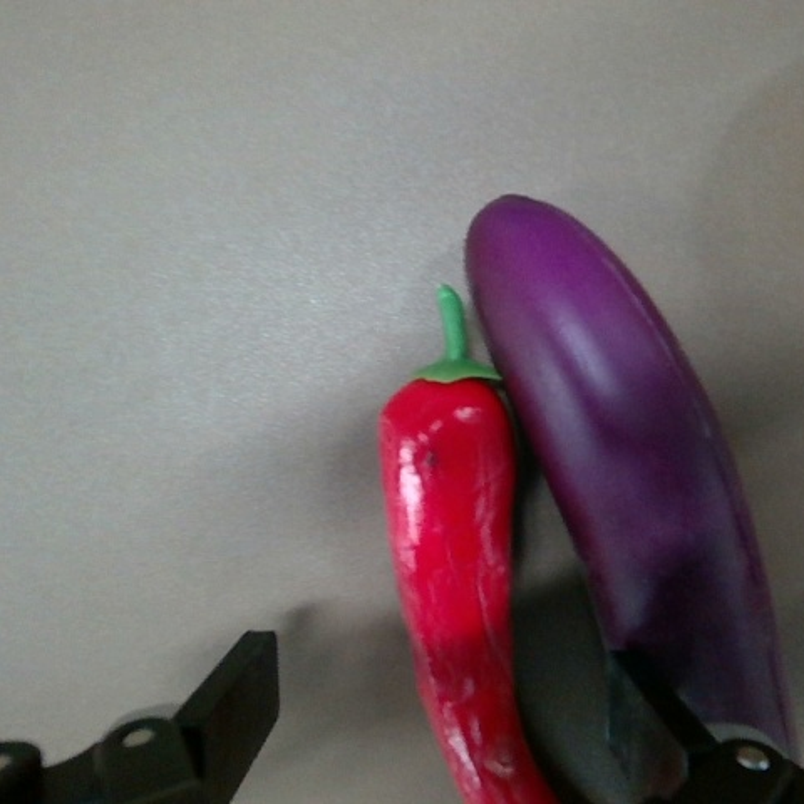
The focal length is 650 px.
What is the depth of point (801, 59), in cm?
16.3
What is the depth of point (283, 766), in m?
0.169
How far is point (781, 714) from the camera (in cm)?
13.7
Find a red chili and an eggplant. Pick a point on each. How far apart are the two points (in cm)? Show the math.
Red chili: at (444, 426), depth ≈ 13.7 cm
Eggplant: at (605, 392), depth ≈ 12.4 cm
Offset across the image ≈ 3.2 cm
Depth offset = 13.7 − 12.4 = 1.3 cm
Distance = √(offset across the image² + depth offset²) = √(3.2² + 1.3²) = 3.5 cm
